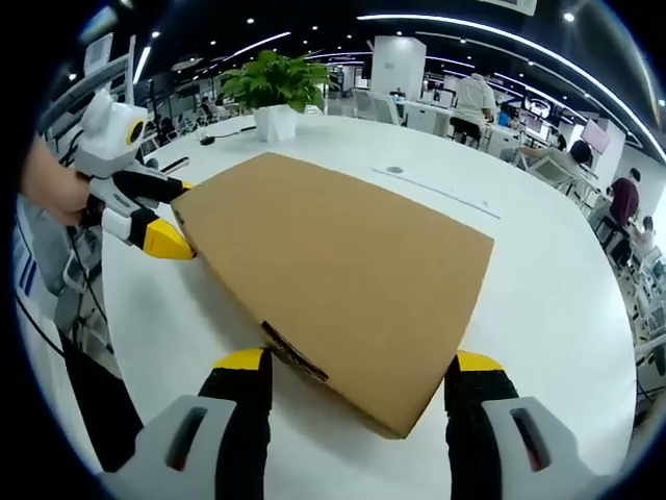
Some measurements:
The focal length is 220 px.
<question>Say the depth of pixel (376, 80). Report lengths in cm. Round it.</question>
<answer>419 centimeters.</answer>
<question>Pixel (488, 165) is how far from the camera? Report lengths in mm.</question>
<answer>622 millimeters.</answer>
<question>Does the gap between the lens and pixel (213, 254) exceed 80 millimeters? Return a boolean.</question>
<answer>True</answer>
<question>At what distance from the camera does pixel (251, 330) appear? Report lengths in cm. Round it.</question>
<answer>18 centimeters.</answer>
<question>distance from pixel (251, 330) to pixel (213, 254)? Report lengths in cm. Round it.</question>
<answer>9 centimeters.</answer>
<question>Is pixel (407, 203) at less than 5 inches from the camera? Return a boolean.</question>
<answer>False</answer>
